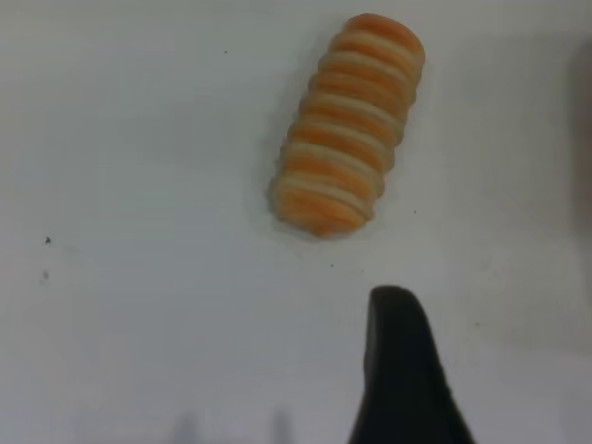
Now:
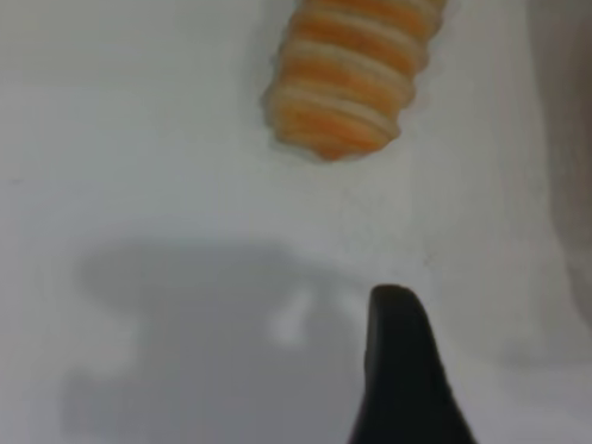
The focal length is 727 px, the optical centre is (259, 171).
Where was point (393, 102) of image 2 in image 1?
[369, 191]
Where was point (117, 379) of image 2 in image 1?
[146, 409]
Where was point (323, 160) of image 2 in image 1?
[314, 237]
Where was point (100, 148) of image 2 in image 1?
[138, 225]
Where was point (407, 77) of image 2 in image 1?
[379, 174]
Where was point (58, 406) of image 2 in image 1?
[98, 431]
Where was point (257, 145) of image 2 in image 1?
[263, 226]
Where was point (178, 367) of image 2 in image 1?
[196, 401]
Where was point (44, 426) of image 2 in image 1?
out of view
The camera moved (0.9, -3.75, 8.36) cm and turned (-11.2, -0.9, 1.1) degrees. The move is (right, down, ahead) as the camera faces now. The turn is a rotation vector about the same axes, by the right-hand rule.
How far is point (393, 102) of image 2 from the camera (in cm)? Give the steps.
Same point in image 1: (369, 191)
Lens distortion: small
Corrected for the turn = (369, 191) rotated by (11.2, 0.9, -1.1) degrees = (381, 45)
Disparity in y = 45 - 102 = -57 px
Pixels from centre = 45 - 171 = -126 px
Depth = (focal length × move down - pixels from centre × move ahead) / disparity = (727 × (-3.75) - (-126) × 8.36) / (-57) = (-2726.25 - (-1053.36)) / (-57) = -1672.89 / (-57) = 29.3 cm
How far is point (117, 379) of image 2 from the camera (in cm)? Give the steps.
Same point in image 1: (146, 409)
Lens distortion: small
Corrected for the turn = (146, 409) rotated by (11.2, 0.9, -1.1) degrees = (165, 261)
Disparity in y = 261 - 379 = -118 px
Pixels from centre = 261 - 171 = 90 px
Depth = (focal length × move down - pixels from centre × move ahead) / disparity = (727 × (-3.75) - 90 × 8.36) / (-118) = (-2726.25 - 752.4) / (-118) = -3478.65 / (-118) = 29.5 cm
